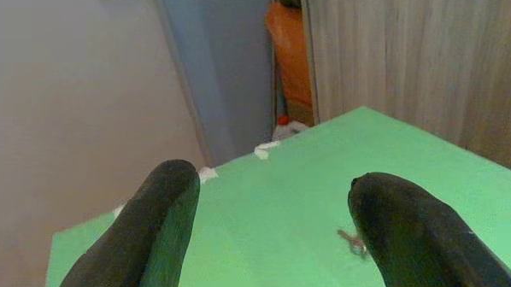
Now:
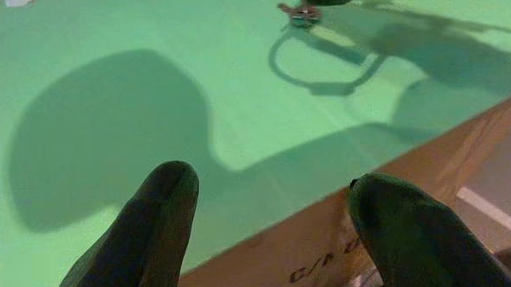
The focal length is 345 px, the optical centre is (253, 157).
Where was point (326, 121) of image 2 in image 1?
out of view
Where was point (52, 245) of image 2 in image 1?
out of view
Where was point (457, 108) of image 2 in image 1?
out of view
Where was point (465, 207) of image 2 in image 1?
out of view
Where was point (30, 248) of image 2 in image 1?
out of view
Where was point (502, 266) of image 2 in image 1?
on the gripper
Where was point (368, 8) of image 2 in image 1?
hidden
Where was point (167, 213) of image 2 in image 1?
on the gripper
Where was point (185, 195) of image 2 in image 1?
on the gripper
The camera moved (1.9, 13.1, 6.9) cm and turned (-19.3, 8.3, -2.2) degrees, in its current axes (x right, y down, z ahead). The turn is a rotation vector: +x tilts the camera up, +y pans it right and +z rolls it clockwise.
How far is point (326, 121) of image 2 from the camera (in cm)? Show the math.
Same point in image 1: out of view, so can't triangulate
Estimated depth ~ 25.2 cm
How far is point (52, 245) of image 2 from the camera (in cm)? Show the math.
Same point in image 1: out of view, so can't triangulate
Estimated depth ~ 21.3 cm
